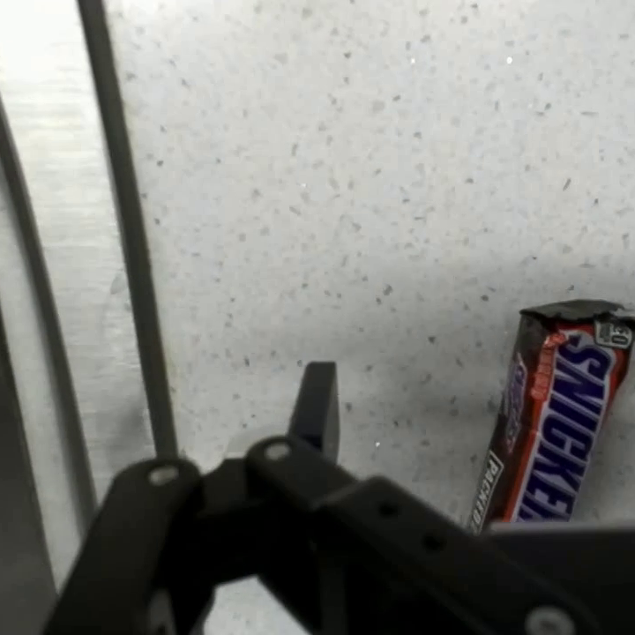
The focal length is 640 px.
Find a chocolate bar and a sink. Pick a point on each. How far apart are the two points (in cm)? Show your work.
Chocolate bar: at (556, 415), depth ≈ 19.0 cm
Sink: at (70, 220), depth ≈ 19.4 cm
Offset across the image ≈ 15.6 cm
Depth offset = 19.4 - 19.0 = 0.4 cm
Straight-line distance = √(offset across the image² + depth offset²) = √(15.6² + 0.4²) = 15.6 cm
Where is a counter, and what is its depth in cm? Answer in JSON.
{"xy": [437, 176], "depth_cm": 19.7}
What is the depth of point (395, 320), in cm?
20.8
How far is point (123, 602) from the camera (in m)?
0.080
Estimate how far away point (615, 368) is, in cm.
19.2
